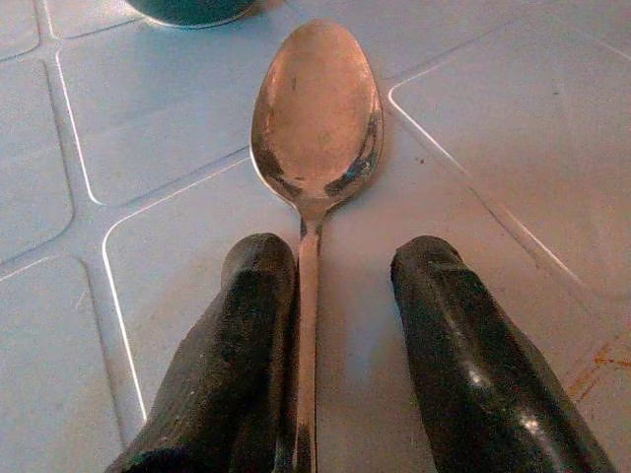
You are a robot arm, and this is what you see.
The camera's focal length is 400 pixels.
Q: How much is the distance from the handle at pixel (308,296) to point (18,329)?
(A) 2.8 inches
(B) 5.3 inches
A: (A)
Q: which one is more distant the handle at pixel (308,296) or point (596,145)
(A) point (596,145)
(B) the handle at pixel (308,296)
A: (A)
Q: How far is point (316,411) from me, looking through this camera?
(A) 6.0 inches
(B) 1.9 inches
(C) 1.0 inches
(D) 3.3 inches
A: (D)
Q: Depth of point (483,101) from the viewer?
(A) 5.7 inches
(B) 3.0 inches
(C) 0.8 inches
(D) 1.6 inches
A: (A)
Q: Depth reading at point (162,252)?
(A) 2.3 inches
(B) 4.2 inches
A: (B)
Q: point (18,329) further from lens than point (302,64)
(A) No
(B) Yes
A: (A)
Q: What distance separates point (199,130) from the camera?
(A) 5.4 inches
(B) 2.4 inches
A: (A)
